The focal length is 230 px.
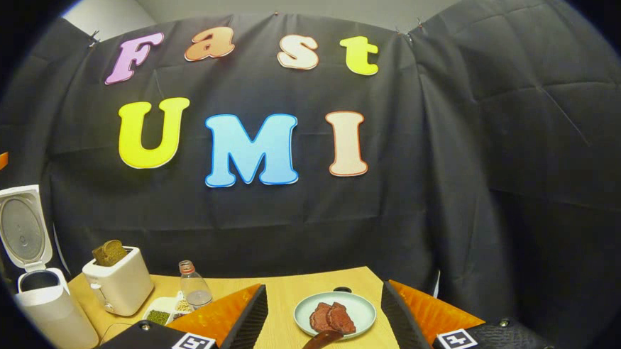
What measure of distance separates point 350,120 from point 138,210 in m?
0.978

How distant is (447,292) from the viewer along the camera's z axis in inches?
24.31

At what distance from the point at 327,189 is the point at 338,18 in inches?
41.73

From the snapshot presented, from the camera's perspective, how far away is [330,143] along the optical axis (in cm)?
90.0

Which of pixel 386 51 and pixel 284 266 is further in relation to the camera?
pixel 386 51

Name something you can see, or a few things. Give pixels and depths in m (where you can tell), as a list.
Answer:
- divided dish [167,309]: 0.425 m
- plate [364,316]: 0.434 m
- clear bottle [193,284]
- rice cooker [47,307]
- white toaster [118,281]

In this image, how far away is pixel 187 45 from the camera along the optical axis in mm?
768

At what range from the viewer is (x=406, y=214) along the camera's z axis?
87.3cm

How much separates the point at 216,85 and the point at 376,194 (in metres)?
0.839

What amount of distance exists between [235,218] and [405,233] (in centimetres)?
67.8

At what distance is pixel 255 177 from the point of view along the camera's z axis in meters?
0.843

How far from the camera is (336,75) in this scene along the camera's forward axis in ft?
3.060

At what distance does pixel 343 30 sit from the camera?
0.965 meters

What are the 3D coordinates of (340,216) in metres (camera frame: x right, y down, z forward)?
(0.117, 0.188, 0.881)

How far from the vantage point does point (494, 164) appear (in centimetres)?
61.0

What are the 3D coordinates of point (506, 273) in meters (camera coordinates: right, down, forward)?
(0.666, 0.367, 0.487)

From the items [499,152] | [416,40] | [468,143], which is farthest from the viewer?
[416,40]

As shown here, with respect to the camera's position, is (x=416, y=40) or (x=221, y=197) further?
(x=416, y=40)
